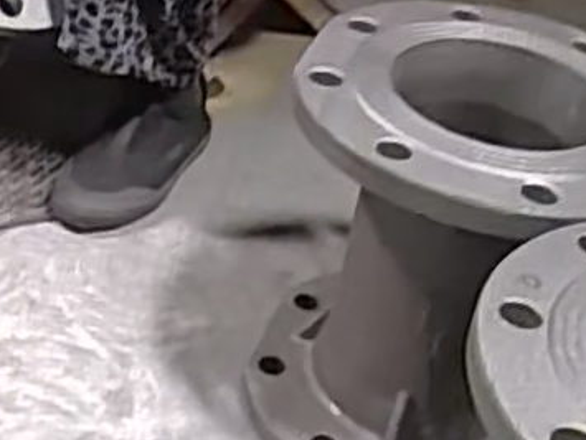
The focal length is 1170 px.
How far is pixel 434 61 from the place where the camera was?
82.5 cm

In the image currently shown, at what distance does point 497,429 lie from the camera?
1.814ft

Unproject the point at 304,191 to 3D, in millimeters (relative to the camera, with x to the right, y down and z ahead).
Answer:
(11, -28, 1153)

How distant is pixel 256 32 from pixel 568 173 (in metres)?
0.748

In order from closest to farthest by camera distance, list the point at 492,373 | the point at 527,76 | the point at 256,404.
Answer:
the point at 492,373 → the point at 527,76 → the point at 256,404

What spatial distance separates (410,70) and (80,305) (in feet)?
1.252

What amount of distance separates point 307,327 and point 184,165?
0.836 ft

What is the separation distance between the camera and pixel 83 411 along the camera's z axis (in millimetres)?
918

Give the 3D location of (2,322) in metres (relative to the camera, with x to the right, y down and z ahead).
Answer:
(-0.251, 0.088, 0.992)

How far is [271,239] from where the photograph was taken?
44.34 inches

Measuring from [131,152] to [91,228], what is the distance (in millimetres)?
82

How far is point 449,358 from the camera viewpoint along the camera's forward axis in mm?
836

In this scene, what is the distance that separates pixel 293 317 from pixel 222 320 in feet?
0.222

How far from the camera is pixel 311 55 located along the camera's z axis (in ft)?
2.727

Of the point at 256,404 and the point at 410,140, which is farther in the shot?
the point at 256,404

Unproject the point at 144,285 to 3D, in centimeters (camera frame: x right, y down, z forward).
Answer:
(-13.6, 6.0, 105.8)

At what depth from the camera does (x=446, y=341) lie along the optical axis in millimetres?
832

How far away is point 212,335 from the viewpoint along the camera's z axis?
1003mm

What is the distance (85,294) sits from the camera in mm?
1037

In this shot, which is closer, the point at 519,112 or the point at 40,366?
the point at 519,112

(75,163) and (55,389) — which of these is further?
(75,163)

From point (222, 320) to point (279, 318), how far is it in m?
0.057

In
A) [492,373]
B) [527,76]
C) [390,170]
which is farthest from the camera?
[527,76]
